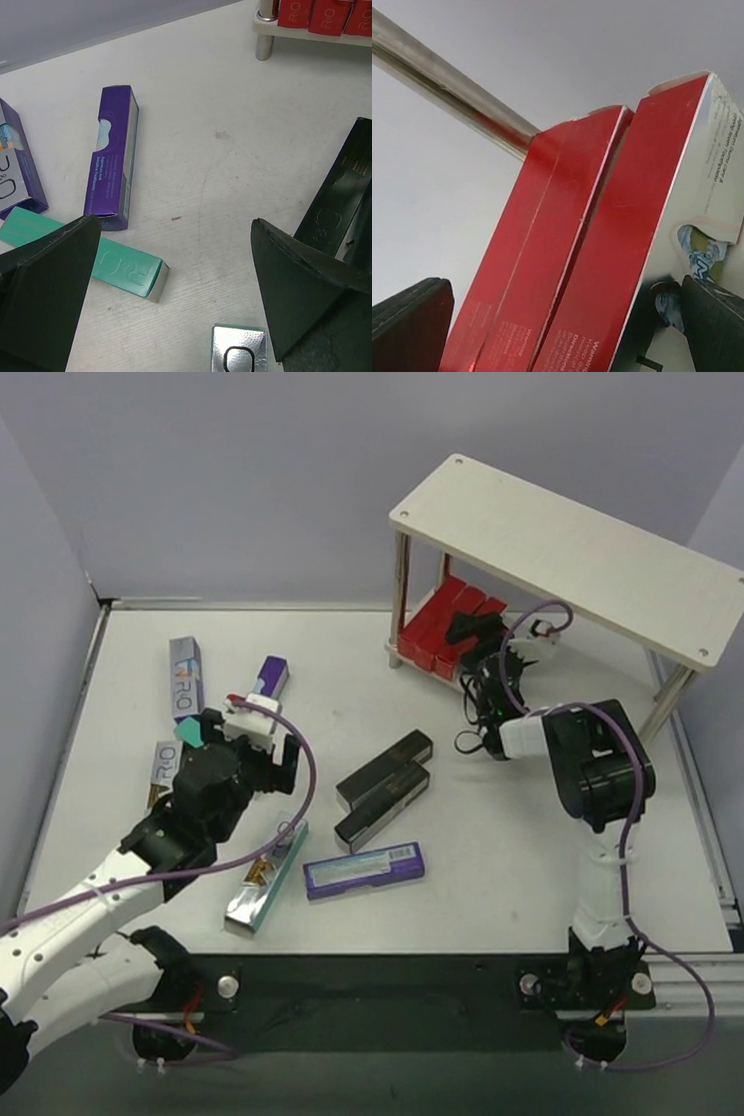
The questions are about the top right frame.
Operator: What is the fingertip distance to the red toothpaste cartons near column 581, row 287, in meters? Digits only.
Robot: 0.016
